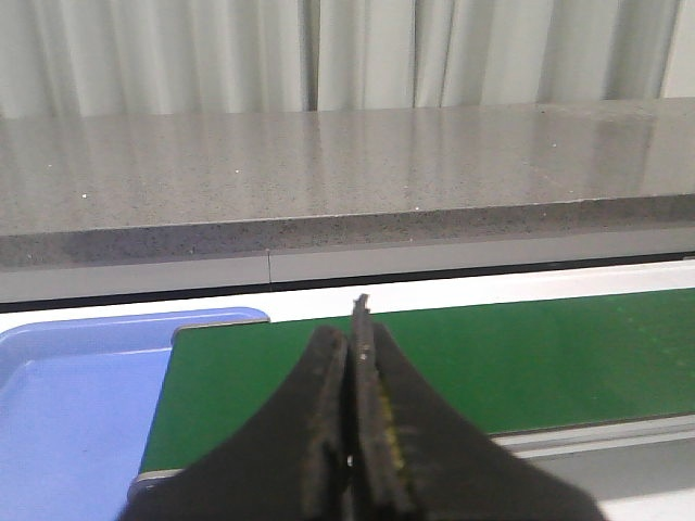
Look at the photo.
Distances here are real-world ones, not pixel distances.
### From pixel (98, 481), how far is pixel (109, 432)?
About 4.5cm

### distance pixel (527, 434) and pixel (484, 394)
About 3.9cm

### Relative to the camera, is pixel (527, 434) nearer than pixel (266, 415)? Write 1 for yes and 0 for no.
0

### Tell me how much more distant pixel (109, 432) is than pixel (508, 432).
About 8.0cm

### Where along the depth axis is pixel (98, 481), counting from the camera?
About 38.0cm

### What's the 3D distance pixel (266, 415) to pixel (62, 229)?
About 54.4cm

### Tell me the distance from the camera to pixel (484, 394).
About 36.8cm

### How far does the camera sit from pixel (62, 229)?
About 54.4cm

